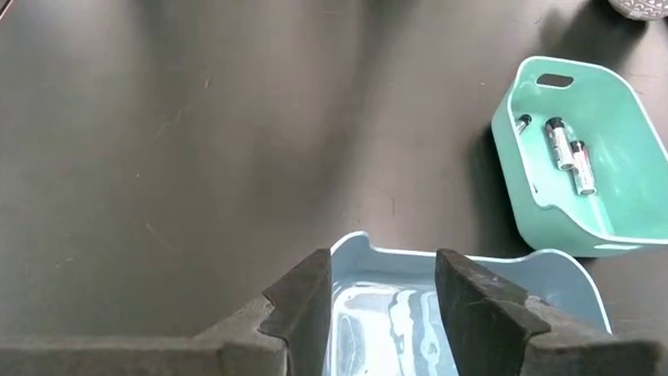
| jaw tips to the blue tray at (x=416, y=332) forward along the approach axis | 3.2 inches |
| the blue tray at (x=416, y=332) up/down offset (gripper frame) | 3.7 inches down |
| sideways alignment to the blue tray at (x=416, y=332) | 1.3 inches right |
